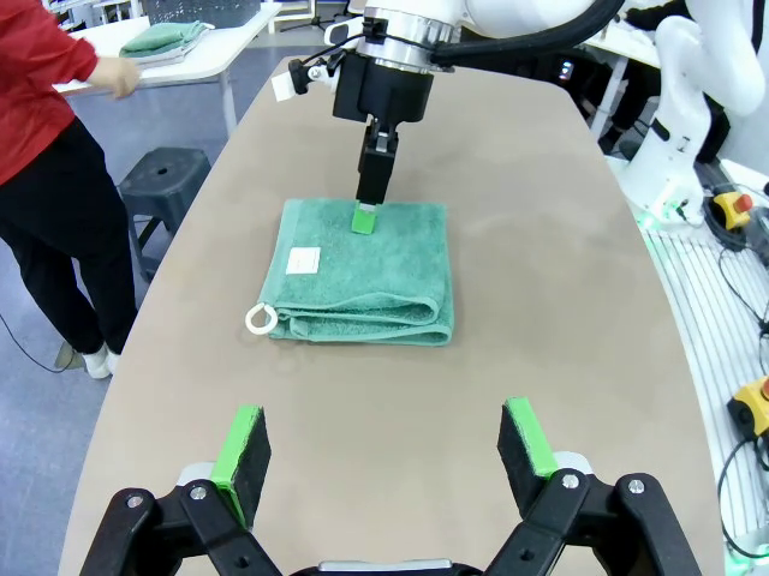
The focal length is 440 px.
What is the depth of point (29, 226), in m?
0.679
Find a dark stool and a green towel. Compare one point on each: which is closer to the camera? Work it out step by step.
Dark stool: pixel (161, 186), depth ≈ 121.7 cm
Green towel: pixel (380, 287), depth ≈ 41.1 cm
Comparison: 41.1 < 121.7
Closer: green towel
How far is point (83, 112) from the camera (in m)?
2.380
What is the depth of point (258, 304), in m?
0.391
